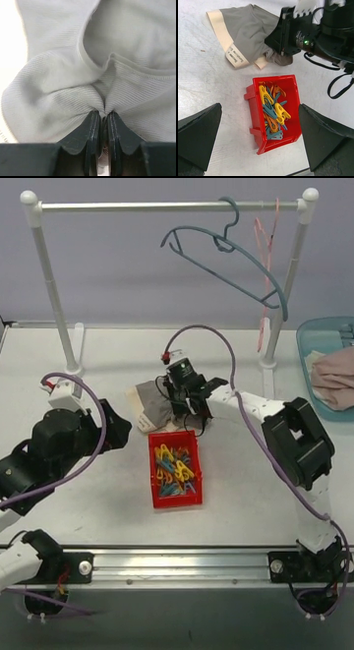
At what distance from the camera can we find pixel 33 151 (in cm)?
3.3

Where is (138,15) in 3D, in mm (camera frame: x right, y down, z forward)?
(49, -71, 163)

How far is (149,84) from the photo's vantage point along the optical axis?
151 mm

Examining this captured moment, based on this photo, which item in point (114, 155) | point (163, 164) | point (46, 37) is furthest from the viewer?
point (46, 37)

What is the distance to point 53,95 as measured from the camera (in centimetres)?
16.3

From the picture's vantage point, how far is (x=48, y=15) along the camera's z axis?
17.7cm

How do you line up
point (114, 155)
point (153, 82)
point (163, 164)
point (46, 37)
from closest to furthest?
point (163, 164) < point (114, 155) < point (153, 82) < point (46, 37)

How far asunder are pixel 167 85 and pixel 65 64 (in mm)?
97

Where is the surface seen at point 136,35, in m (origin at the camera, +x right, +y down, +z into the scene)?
(0.048, -0.052, 0.165)

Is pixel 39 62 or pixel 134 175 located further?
pixel 39 62

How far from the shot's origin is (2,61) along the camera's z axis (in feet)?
0.66

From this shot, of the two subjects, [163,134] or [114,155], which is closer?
[114,155]

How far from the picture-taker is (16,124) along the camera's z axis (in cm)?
17.3

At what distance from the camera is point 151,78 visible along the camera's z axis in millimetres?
151

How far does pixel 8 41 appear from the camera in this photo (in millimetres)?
197

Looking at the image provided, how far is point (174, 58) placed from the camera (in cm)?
16.0

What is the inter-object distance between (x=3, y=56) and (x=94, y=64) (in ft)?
0.36

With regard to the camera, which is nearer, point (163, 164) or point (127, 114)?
point (163, 164)

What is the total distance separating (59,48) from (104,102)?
0.07m

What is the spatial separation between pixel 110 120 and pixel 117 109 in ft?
0.12

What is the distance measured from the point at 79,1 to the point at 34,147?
0.540 feet

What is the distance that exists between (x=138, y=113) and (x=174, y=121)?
0.138 feet

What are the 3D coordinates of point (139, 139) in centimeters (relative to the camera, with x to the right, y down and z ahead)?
(2.5, 2.5, 8.1)
